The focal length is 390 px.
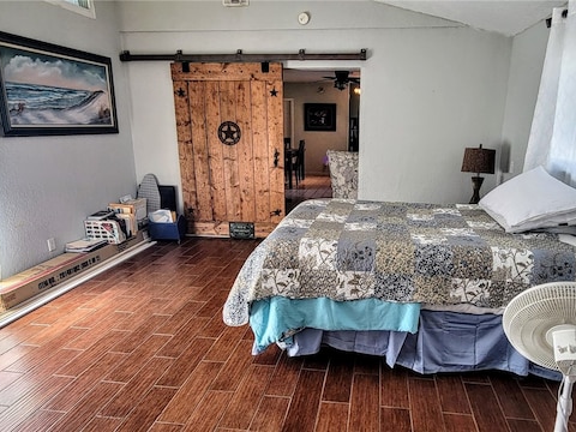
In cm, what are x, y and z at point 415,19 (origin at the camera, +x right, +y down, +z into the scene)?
(132, -202, 393)

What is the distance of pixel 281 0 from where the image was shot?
4.18 meters

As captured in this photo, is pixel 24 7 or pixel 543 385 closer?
pixel 543 385

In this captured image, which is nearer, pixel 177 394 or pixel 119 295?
pixel 177 394

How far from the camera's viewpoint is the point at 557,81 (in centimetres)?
256

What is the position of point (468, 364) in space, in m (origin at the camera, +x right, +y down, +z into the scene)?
(0.98, 0.81, 2.05)

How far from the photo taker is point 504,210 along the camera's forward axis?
2.35m

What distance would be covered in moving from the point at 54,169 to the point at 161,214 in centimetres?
117

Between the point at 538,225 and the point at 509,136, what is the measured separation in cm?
194

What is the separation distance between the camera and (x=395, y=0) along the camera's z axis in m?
3.72

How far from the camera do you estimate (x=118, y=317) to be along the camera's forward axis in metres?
2.91

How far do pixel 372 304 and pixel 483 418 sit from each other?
73 centimetres

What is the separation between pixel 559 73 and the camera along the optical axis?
8.32 ft

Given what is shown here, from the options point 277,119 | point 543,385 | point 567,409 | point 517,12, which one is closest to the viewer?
point 567,409

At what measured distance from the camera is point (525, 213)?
216 centimetres

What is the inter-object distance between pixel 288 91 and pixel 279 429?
871 centimetres

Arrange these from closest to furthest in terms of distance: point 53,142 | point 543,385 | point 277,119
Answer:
point 543,385 → point 53,142 → point 277,119

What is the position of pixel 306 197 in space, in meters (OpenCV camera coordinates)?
(0.34, -0.32, 6.80)

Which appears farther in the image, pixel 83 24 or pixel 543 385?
pixel 83 24

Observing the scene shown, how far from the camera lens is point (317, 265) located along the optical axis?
6.84ft

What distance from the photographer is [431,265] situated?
196 cm

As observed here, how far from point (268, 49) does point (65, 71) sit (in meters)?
1.95

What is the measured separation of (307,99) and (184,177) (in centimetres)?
549
